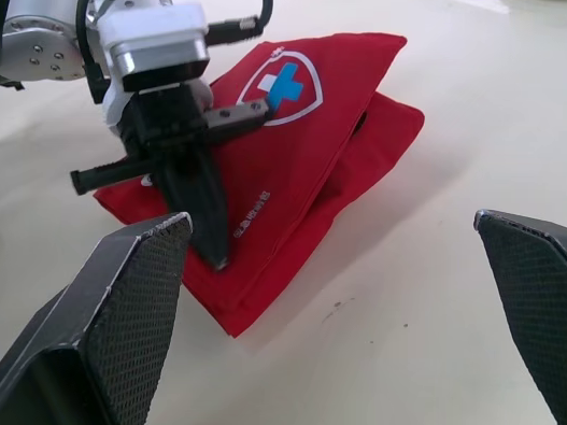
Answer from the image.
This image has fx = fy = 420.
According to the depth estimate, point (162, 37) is 0.191 meters from the camera.
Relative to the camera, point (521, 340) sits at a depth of 0.083 meters.
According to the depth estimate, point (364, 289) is 0.233 meters from the camera.
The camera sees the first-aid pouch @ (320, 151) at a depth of 0.236 meters.
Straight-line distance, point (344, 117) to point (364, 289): 0.098 meters.
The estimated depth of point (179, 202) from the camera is 0.230 meters.
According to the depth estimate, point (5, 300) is 0.261 meters from the camera.
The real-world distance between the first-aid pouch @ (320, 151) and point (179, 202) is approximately 0.083 meters.
